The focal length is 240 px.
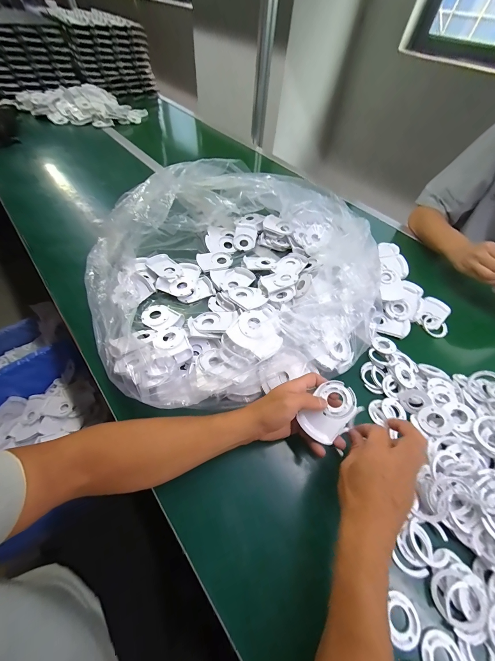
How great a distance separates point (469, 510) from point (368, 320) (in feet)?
0.98

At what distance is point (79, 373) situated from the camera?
0.79 m

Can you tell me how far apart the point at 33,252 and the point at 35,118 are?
102.8cm

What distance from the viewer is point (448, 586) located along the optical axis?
0.921ft

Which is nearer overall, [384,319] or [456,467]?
[456,467]

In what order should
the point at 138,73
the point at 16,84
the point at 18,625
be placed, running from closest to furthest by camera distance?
the point at 18,625 < the point at 16,84 < the point at 138,73

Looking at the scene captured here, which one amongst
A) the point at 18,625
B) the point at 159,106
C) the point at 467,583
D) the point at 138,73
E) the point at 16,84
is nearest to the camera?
the point at 18,625

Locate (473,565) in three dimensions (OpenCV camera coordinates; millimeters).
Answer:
(291, 302, 307)

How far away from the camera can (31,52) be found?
1.15 meters

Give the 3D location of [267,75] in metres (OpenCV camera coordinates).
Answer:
(0.075, -0.927, 0.868)

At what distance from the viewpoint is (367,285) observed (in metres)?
0.43

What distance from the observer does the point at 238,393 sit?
1.260ft

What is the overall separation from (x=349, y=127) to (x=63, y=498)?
232.0 centimetres

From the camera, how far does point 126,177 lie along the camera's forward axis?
0.86 meters

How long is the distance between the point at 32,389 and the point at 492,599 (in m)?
1.10

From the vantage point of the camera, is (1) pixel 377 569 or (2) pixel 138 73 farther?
(2) pixel 138 73

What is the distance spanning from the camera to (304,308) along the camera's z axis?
476mm

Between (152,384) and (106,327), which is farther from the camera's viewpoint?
(106,327)

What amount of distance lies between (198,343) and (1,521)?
30.4 centimetres

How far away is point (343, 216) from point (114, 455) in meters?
0.69

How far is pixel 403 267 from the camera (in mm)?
526

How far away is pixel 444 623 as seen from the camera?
0.28 metres

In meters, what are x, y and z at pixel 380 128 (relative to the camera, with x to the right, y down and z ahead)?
(0.919, -1.390, 1.646)
